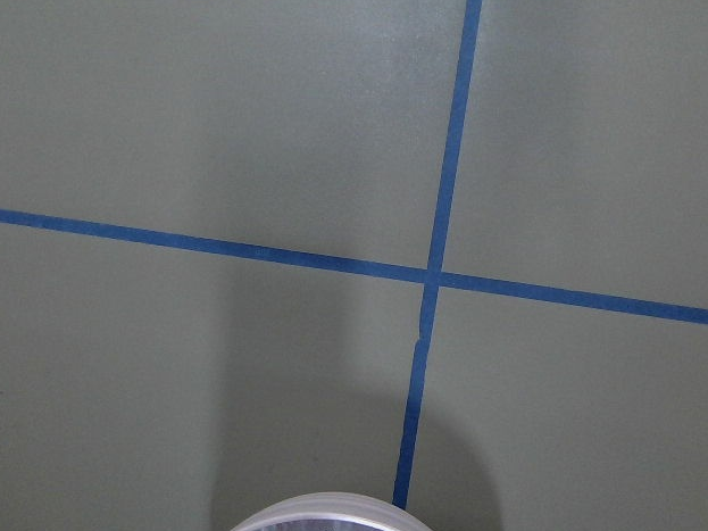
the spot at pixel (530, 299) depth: 35.6 cm
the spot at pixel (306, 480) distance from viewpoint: 37.3 cm
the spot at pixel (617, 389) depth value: 35.2 cm
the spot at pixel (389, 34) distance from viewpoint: 36.0 cm
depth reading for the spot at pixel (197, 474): 38.0 cm
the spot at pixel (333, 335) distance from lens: 36.9 cm
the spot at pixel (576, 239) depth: 35.2 cm
